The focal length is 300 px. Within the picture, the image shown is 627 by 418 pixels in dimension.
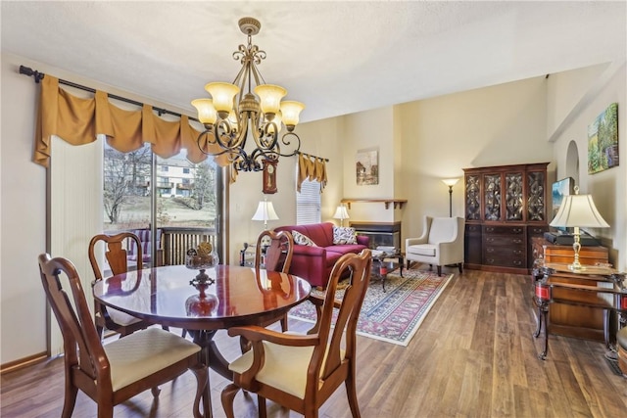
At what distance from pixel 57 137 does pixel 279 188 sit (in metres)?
3.14

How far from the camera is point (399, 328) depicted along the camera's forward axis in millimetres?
2998

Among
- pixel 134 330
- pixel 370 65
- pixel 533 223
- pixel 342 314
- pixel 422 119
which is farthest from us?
pixel 422 119

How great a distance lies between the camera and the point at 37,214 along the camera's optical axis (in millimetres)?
2396

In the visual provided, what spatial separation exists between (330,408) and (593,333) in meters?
2.58

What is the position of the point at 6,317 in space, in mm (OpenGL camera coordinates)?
(-2293, -812, -2248)

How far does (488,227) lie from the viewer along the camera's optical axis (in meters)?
5.55

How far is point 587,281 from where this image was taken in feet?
8.82

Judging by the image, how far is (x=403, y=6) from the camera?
5.48ft

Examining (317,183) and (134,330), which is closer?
(134,330)

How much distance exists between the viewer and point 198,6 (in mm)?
1686

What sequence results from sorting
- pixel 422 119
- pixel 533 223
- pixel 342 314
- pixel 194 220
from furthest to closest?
pixel 422 119 → pixel 533 223 → pixel 194 220 → pixel 342 314

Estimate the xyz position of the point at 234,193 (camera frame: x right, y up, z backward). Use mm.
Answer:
(-1102, 219, -4207)

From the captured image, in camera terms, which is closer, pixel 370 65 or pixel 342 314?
pixel 342 314

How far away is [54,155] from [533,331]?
4.56 m

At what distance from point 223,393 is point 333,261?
3.16 meters

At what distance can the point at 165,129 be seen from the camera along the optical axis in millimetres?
3197

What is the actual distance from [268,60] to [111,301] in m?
1.93

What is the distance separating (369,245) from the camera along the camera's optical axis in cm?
650

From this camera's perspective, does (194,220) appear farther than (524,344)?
Yes

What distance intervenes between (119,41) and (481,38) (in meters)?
2.46

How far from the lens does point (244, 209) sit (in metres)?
4.39

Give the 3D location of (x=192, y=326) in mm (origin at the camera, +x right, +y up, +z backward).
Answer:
(-535, -520, -1332)
